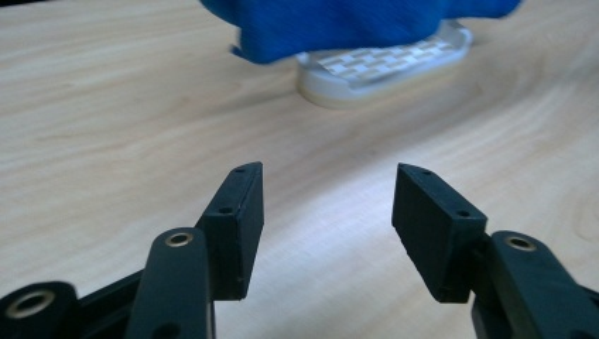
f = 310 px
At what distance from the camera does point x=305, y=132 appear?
Approximately 21.6 centimetres

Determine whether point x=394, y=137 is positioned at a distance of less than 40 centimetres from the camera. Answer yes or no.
Yes

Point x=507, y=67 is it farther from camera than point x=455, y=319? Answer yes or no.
Yes

